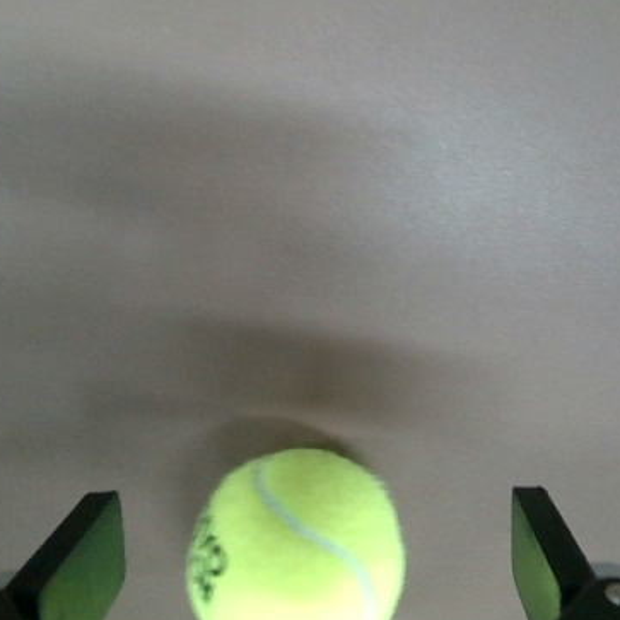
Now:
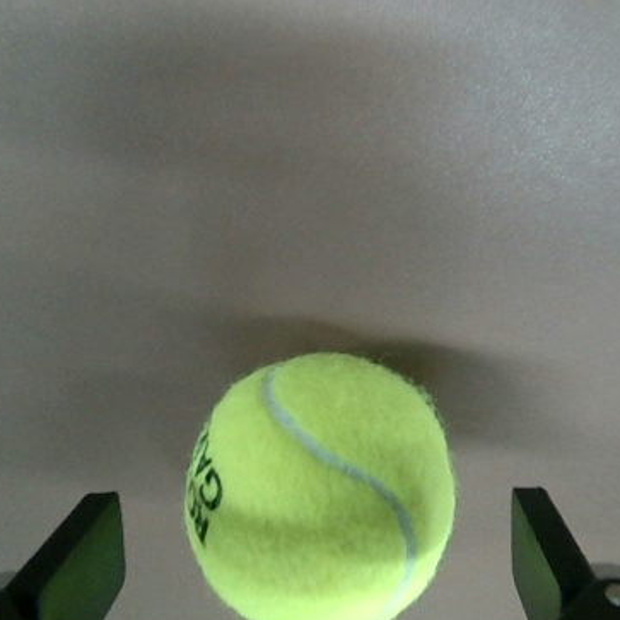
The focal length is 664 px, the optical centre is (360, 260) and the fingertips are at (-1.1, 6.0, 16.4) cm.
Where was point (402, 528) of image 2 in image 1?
[366, 587]
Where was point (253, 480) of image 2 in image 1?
[250, 553]
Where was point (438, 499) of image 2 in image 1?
[392, 563]
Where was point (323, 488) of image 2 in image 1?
[305, 558]
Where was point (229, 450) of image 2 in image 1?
[231, 529]
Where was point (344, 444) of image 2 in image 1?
[320, 523]
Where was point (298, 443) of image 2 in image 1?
[284, 522]
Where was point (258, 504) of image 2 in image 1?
[255, 572]
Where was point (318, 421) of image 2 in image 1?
[300, 504]
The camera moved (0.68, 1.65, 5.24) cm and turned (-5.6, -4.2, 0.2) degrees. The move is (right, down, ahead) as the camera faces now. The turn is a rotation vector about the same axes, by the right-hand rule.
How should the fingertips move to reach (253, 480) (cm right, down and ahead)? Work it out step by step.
Match in image 1: (250, 553)
Lens distortion: small
Corrected for the turn = (250, 553) rotated by (5.6, 4.2, -0.2) degrees = (303, 476)
Parallax in x = 303 - 253 = 50 px
Pixels from centre = 303 - 360 = -57 px
Depth = (focal length * move right - pixels from centre * move ahead) / parallax = (664 * 0.68 - (-57) * 5.24) / 50 = (451.52 - (-298.68)) / 50 = 750.2 / 50 = 15.0 cm
Right of the camera = (x - centre x) * depth / focal length = (253 - 360) * 15.0 / 664 = -2.4 cm
Down from the camera = (y - centre y) * depth / focal length = (480 - 260) * 15.0 / 664 = 5.0 cm
From the fingertips = (right, down, depth) - fingertips = (-2.4, 5.0, 15.0) - (-1.1, 6.0, 16.4) = (-1.3, -1.0, -1.4) cm
Between the fingers? maybe
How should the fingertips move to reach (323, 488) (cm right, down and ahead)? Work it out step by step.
Match in image 1: (305, 558)
Lens distortion: small
Corrected for the turn = (305, 558) rotated by (5.6, 4.2, -0.2) degrees = (356, 482)
Parallax in x = 356 - 323 = 33 px
Pixels from centre = 356 - 360 = -4 px
Depth = (focal length * move right - pixels from centre * move ahead) / parallax = (664 * 0.68 - (-4) * 5.24) / 33 = (451.52 - (-20.96)) / 33 = 472.48 / 33 = 14.3 cm
Right of the camera = (x - centre x) * depth / focal length = (323 - 360) * 14.3 / 664 = -0.8 cm
Down from the camera = (y - centre y) * depth / focal length = (488 - 260) * 14.3 / 664 = 4.9 cm
From the fingertips = (right, down, depth) - fingertips = (-0.8, 4.9, 14.3) - (-1.1, 6.0, 16.4) = (0.3, -1.1, -2.1) cm
Between the fingers? maybe
